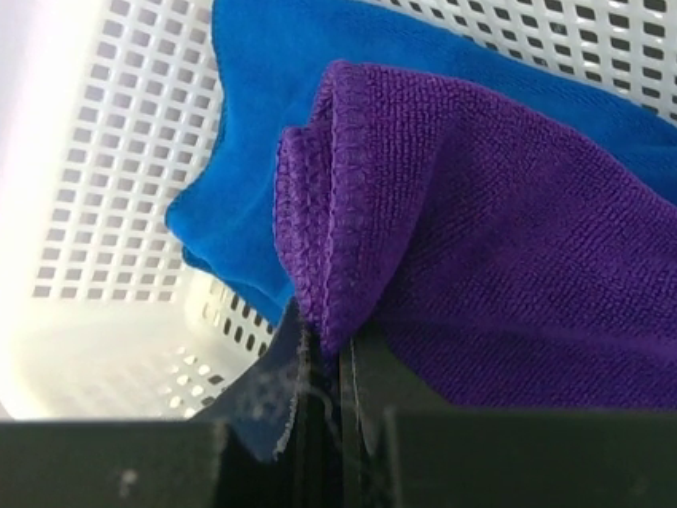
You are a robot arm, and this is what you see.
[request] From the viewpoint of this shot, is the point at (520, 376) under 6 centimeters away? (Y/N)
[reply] N
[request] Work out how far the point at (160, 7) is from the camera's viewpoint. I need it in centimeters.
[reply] 29.2 centimeters
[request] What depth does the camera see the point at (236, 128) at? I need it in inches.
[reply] 12.7 inches
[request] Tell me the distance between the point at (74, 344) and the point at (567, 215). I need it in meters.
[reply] 0.269 meters
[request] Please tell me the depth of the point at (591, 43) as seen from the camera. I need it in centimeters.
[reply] 20.1 centimeters
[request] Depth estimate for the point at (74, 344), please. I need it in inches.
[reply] 13.0 inches
